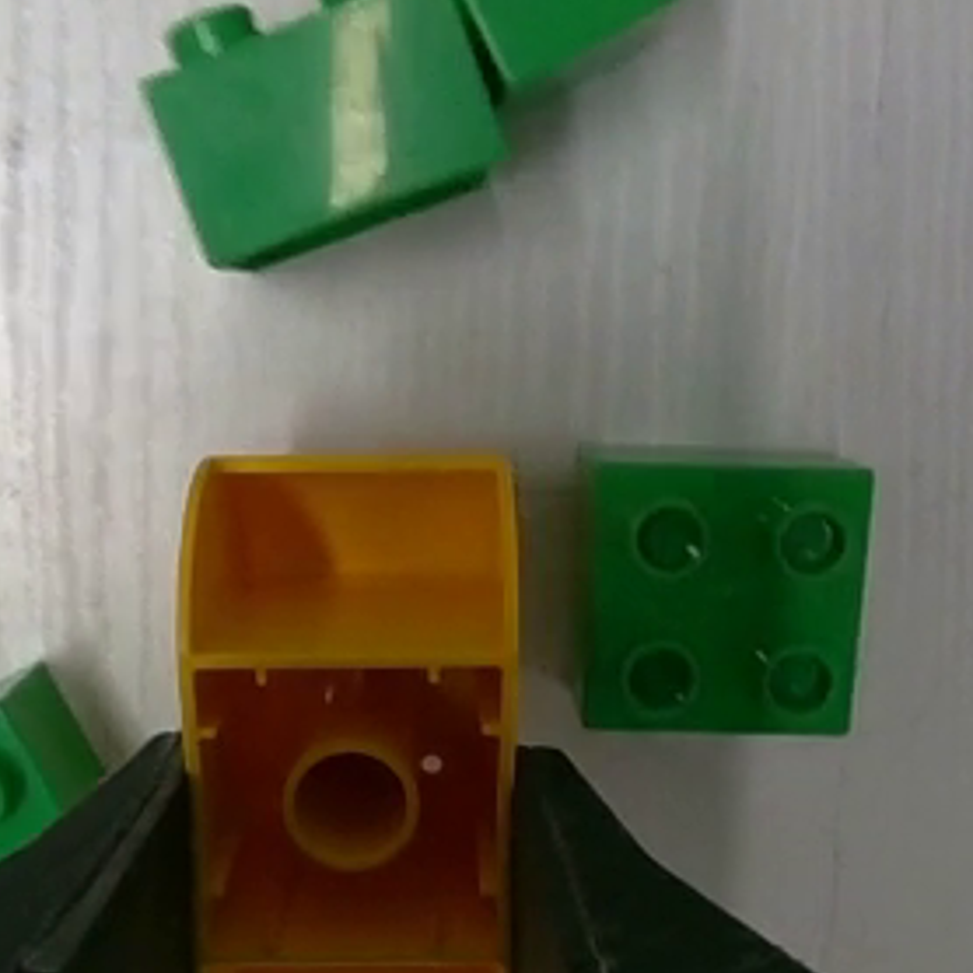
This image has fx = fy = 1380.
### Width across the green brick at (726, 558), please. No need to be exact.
0.03 m

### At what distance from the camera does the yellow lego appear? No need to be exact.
0.14 m

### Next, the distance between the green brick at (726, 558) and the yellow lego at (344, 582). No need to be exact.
0.05 m

